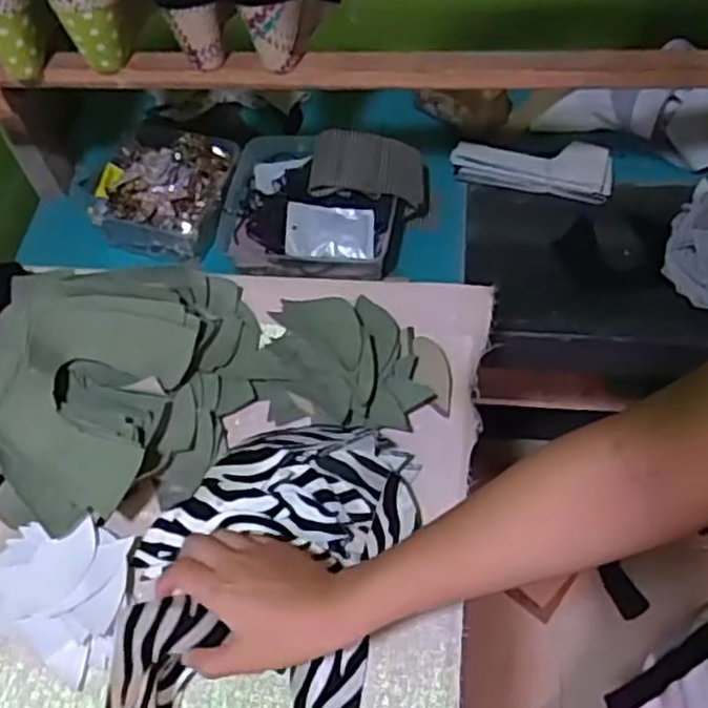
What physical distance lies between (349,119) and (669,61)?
19.21 inches

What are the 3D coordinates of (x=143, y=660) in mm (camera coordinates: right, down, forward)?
(-134, 195, 473)

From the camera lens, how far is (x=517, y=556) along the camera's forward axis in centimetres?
41.7

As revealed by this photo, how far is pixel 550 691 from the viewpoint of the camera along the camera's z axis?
119.4 centimetres

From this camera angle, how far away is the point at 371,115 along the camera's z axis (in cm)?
102.5

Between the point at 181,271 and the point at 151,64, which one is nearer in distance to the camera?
the point at 181,271

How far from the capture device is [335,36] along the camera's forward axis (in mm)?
1010

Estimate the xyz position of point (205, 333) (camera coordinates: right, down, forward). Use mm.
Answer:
(-131, -18, 657)

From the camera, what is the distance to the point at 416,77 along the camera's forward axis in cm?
69.6

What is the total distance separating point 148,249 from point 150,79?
0.753 feet

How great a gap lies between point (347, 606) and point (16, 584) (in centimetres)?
28.3

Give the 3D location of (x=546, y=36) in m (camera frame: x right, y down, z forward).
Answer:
(0.258, -0.425, 0.994)

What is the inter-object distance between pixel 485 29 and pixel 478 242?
0.287 m

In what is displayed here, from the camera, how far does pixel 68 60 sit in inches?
29.20

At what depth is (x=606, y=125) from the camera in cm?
98.7

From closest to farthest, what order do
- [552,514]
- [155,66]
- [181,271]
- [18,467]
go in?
[552,514], [18,467], [181,271], [155,66]

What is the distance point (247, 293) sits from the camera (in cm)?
69.6

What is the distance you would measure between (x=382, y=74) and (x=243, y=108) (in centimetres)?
41.0

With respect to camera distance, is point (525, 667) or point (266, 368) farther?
point (525, 667)

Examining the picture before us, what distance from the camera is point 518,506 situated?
1.376 ft

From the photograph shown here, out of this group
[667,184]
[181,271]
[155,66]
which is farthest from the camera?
[667,184]

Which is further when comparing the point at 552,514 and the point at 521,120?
the point at 521,120

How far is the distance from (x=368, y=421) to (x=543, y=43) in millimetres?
667
